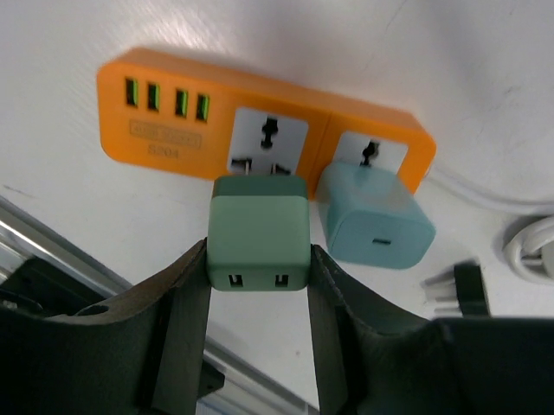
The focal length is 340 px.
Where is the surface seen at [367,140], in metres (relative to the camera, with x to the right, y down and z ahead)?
(0.043, -0.032, 0.158)

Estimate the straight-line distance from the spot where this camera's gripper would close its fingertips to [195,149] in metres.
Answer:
0.06

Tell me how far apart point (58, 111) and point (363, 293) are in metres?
0.19

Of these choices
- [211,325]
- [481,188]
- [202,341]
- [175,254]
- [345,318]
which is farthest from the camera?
[211,325]

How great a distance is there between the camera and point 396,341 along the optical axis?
44mm

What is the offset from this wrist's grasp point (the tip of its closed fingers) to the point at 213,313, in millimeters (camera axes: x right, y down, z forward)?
(-45, 67, 125)

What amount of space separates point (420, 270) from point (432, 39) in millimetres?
154

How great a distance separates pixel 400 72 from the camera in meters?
0.17

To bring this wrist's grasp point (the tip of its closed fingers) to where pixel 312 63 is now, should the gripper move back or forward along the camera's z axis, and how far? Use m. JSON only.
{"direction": "forward", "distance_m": 0.019}

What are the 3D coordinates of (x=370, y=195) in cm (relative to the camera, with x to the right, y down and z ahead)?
(4.0, -0.6, 14.1)

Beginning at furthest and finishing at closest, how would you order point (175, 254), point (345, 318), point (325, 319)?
point (175, 254)
point (325, 319)
point (345, 318)

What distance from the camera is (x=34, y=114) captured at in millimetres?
184

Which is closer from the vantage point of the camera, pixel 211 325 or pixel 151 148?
pixel 151 148

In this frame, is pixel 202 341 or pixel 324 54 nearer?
pixel 202 341

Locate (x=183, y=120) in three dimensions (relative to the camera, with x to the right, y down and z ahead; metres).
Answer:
(-0.042, -0.040, 0.153)

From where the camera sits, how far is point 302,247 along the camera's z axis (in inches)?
5.27

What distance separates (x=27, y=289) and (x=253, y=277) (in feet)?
0.69

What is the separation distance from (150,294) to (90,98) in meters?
0.14

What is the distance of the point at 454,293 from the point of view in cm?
24.9

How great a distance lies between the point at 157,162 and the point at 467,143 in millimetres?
169

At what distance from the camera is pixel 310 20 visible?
15.8 centimetres

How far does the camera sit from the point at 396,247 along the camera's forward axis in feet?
0.46

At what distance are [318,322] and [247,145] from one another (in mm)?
87

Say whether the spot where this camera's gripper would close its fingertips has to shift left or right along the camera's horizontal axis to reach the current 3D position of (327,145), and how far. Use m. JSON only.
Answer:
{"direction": "right", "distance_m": 0.030}

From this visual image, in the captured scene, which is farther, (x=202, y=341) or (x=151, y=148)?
(x=151, y=148)

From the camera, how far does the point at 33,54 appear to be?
0.547ft

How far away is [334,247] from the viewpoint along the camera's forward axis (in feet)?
0.46
